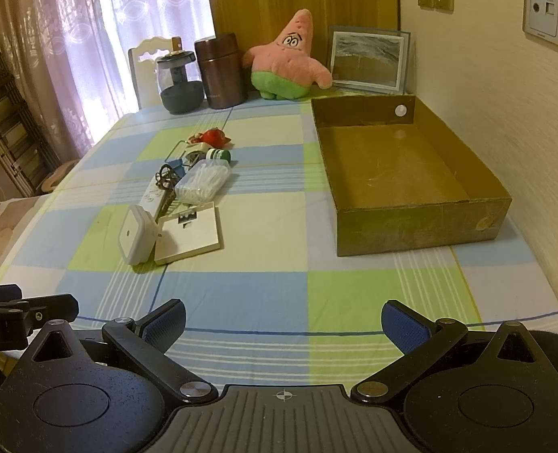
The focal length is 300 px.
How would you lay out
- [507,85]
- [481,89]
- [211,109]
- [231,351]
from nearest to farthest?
[231,351] → [507,85] → [481,89] → [211,109]

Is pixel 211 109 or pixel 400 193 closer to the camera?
pixel 400 193

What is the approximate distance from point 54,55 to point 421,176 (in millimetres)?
2160

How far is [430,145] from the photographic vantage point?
48.2cm

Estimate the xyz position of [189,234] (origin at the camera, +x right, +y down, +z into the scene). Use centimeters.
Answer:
(-11.9, 1.1, 38.9)

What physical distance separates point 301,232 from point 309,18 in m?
0.577

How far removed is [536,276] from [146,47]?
5.523ft

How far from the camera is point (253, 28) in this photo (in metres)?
0.678

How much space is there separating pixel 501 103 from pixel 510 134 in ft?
0.161

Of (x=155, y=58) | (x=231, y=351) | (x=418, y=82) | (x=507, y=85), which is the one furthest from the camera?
(x=155, y=58)

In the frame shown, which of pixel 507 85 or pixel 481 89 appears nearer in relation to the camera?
pixel 507 85

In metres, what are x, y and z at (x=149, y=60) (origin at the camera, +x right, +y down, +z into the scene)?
(-0.656, -0.843, 1.266)

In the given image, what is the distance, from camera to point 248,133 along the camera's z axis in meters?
0.597

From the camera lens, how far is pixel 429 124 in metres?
0.475

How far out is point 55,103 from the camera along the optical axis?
5.089 feet

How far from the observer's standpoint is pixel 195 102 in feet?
2.447

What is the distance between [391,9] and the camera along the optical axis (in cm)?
61.6

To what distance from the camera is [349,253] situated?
0.325 meters

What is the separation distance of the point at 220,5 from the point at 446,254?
78.0 cm

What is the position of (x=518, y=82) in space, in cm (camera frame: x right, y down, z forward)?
(31.6, -19.2, 27.1)

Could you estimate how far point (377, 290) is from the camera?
0.954ft

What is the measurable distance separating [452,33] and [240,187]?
1.592 ft

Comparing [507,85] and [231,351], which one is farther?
[507,85]
